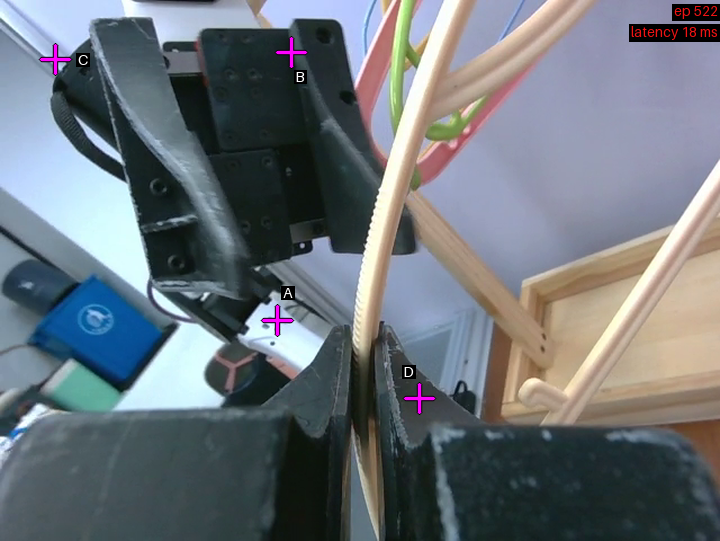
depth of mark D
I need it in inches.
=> 3.2in
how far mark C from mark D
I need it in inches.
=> 33.7in
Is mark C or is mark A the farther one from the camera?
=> Mark C
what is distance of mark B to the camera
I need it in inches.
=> 7.5in
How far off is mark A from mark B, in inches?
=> 15.9in
